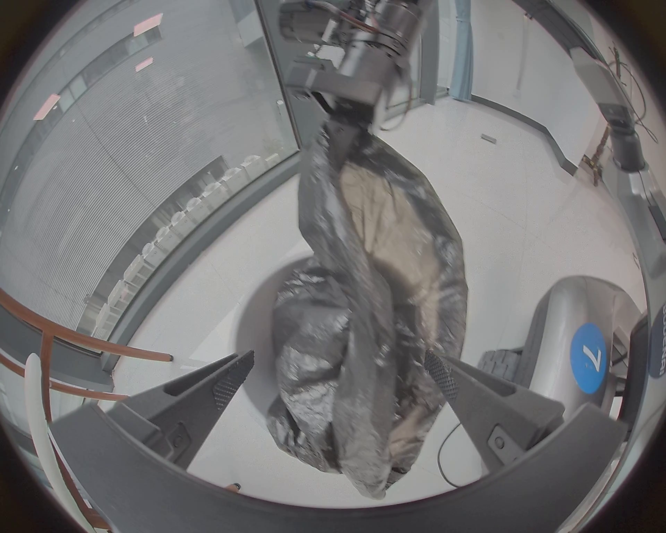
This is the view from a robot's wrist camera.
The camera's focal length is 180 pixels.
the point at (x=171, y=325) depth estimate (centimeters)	46.7
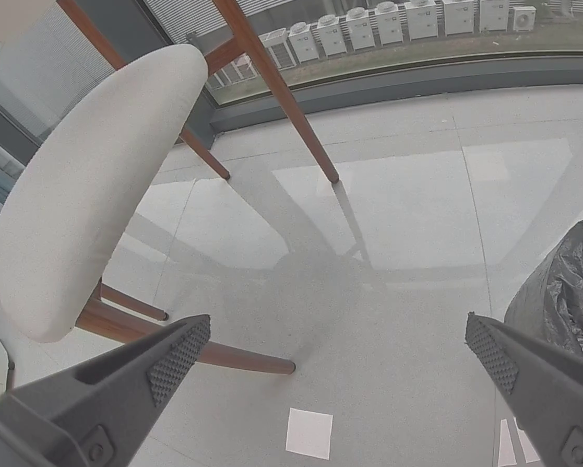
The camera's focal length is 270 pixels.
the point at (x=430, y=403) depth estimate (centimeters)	37.2
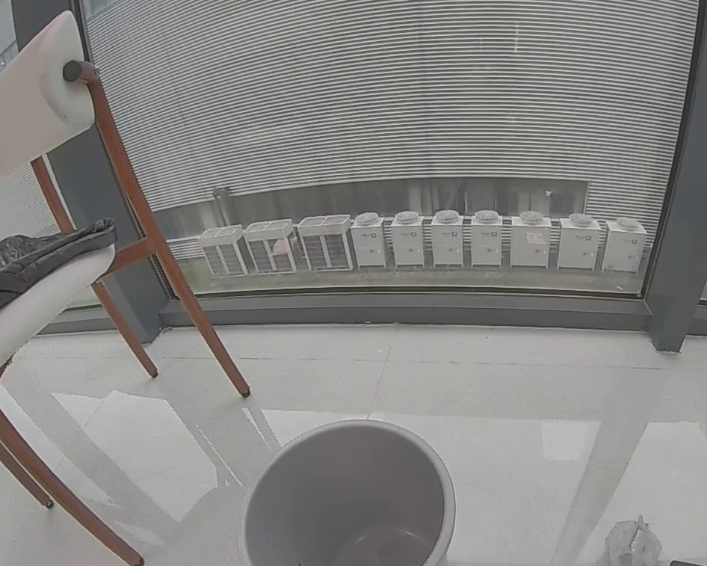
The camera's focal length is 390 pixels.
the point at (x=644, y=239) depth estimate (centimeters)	75.9
